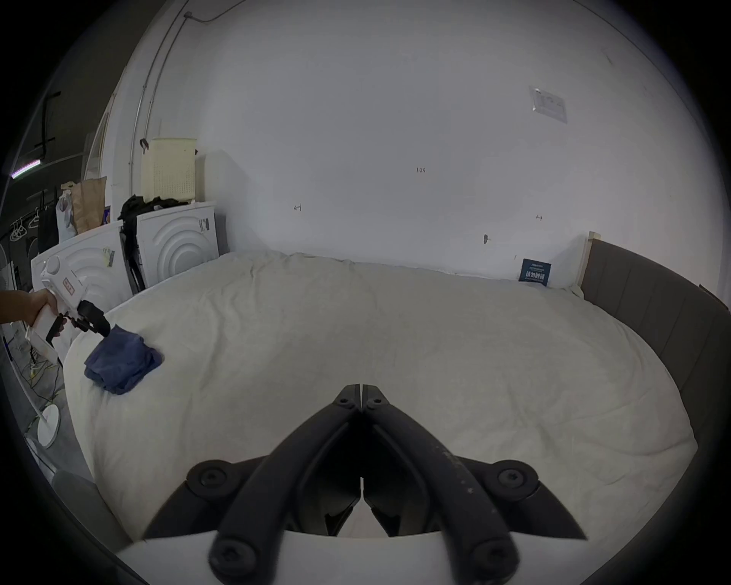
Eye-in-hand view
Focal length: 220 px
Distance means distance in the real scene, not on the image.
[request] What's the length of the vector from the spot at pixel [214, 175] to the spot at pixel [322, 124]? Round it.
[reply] About 91 cm
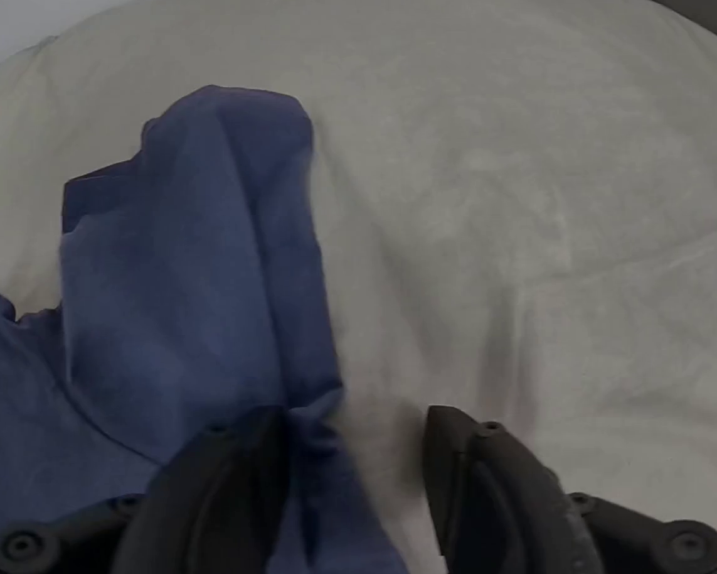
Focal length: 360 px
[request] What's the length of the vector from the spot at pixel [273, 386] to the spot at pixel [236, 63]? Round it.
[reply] About 21 cm
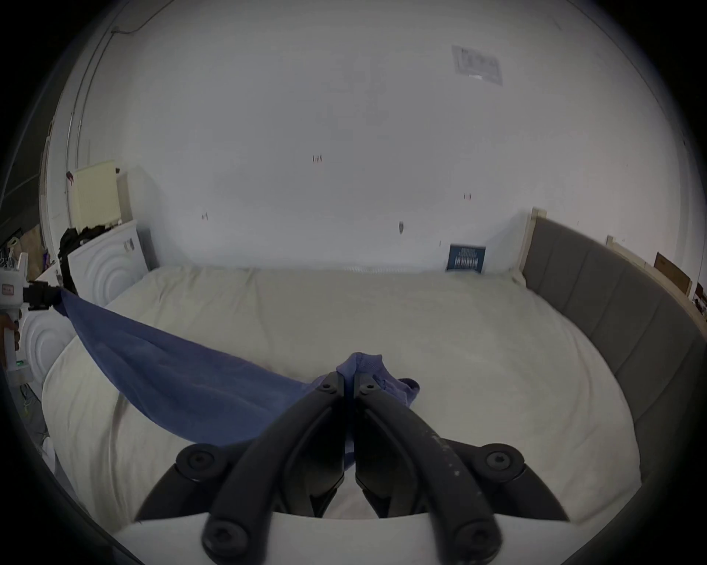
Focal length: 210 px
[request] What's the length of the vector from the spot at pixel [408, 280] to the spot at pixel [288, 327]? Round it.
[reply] About 46 cm
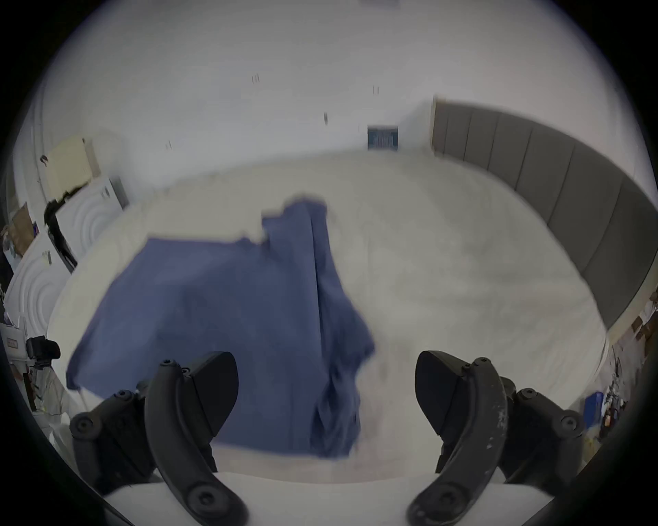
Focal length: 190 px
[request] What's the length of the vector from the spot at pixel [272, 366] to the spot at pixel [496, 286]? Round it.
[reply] About 34 cm
